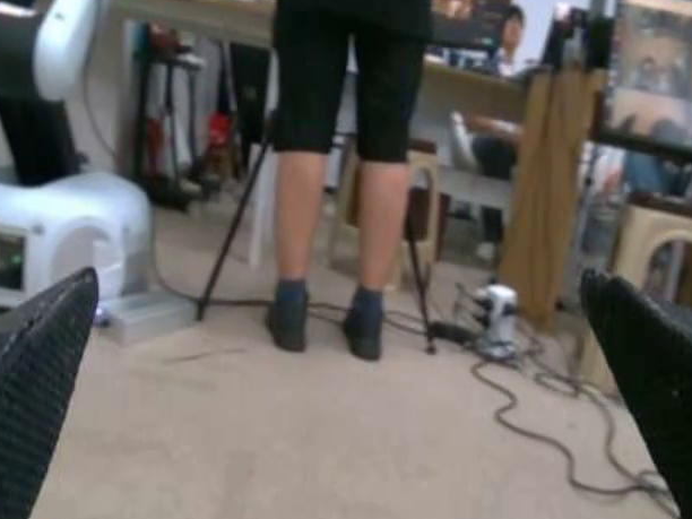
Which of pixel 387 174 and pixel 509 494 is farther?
pixel 387 174

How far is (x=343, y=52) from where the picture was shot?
1.40m

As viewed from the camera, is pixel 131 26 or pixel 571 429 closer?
pixel 571 429

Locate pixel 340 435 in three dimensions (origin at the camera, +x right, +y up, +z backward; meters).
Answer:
(-0.013, -0.267, -1.115)

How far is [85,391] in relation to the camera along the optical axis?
101.2cm

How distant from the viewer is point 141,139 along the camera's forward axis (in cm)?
236.6

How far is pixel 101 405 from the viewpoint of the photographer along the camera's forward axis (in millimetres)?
989

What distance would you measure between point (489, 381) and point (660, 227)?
0.58 meters

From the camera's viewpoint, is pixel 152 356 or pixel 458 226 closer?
pixel 152 356

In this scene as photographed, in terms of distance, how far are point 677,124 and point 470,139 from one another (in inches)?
43.00

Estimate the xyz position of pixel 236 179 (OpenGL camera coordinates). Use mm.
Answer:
(-651, 356, -3227)

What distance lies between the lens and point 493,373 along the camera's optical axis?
1613 millimetres

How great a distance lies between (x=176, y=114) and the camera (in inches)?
98.79

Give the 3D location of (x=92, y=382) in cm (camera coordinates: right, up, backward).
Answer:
(-50.7, -18.4, -105.3)

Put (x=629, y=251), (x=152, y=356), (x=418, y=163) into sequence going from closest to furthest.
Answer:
(x=152, y=356) → (x=629, y=251) → (x=418, y=163)

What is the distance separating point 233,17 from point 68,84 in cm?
75.5

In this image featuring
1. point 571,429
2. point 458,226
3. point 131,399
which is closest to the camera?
point 131,399

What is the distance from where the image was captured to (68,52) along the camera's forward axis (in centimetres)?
117.5

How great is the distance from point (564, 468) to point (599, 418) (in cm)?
34.6

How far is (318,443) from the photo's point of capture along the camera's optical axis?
106.8 centimetres

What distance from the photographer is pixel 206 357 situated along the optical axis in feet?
4.16

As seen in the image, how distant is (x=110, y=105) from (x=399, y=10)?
1.34 meters

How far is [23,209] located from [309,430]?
28.48 inches
